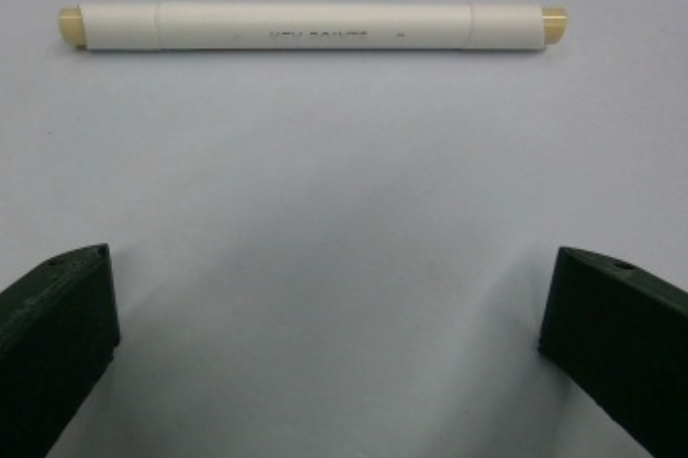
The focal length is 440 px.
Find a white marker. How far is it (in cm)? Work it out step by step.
Pixel: (313, 25)
Edges: (59, 26), (565, 26)
Span in the image = 565 − 59 = 506 px
Real span ≈ 14.8 cm
Depth = focal length × real span ÷ span in the image = 440 × 14.8 ÷ 506 = 12.9 cm
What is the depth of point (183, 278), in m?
0.105
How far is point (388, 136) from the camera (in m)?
0.123
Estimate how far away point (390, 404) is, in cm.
9.2
